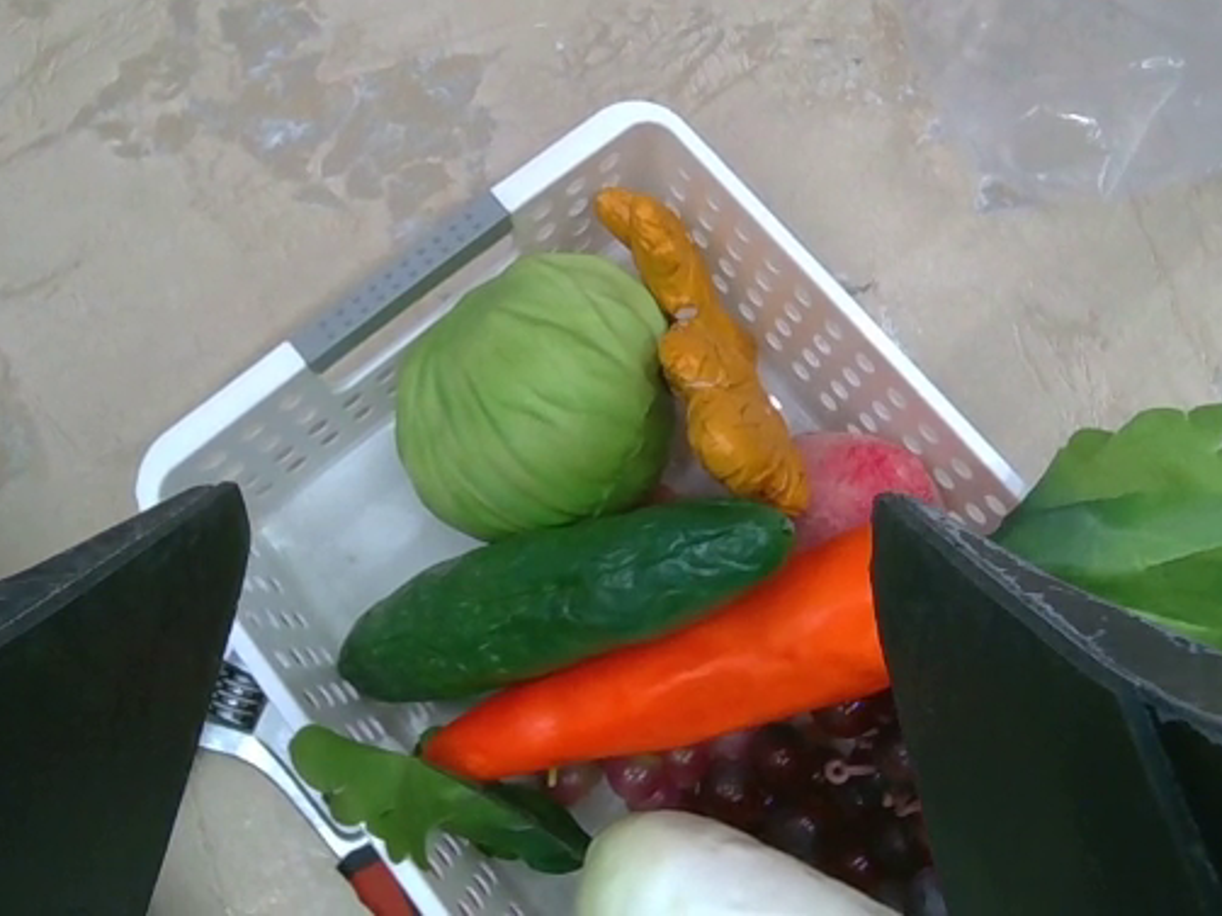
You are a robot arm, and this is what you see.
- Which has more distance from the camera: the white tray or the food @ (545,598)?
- The white tray.
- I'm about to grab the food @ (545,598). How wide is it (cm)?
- Roughly 3.6 centimeters.
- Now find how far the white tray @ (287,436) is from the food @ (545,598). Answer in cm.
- Roughly 11.5 centimeters.
